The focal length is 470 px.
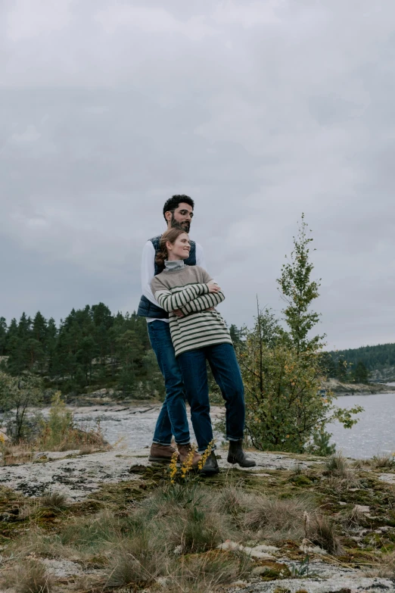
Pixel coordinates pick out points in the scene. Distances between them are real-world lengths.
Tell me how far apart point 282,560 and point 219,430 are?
36.1 feet

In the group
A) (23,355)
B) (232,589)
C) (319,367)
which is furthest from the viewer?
(23,355)

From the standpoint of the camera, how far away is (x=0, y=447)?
6.87m

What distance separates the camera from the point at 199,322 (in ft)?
13.1

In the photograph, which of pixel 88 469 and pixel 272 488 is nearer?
pixel 272 488

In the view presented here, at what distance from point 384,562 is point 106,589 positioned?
1.15m

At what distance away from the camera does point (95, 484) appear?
12.6 feet

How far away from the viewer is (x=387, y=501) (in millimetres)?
3211

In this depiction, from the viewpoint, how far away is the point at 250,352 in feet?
34.1

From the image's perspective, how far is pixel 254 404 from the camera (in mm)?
8883

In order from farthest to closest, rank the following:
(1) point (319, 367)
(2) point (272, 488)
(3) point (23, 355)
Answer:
(3) point (23, 355) → (1) point (319, 367) → (2) point (272, 488)

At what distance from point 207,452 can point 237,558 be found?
173cm

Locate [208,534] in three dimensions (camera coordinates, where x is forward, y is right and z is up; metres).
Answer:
(2.25, 0.05, -1.14)

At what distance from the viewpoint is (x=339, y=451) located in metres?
4.60

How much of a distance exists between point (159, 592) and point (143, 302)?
117 inches

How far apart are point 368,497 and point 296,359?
6579 mm

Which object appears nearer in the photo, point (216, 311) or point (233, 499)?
point (233, 499)

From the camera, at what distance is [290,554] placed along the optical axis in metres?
2.12

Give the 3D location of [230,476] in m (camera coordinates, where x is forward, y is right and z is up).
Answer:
(3.97, 0.28, -1.52)

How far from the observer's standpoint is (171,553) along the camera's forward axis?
2102 millimetres

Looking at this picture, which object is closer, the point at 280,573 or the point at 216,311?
the point at 280,573

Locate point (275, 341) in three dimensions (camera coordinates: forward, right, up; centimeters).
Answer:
(1395, 230, -133)

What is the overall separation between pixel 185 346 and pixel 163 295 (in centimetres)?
47
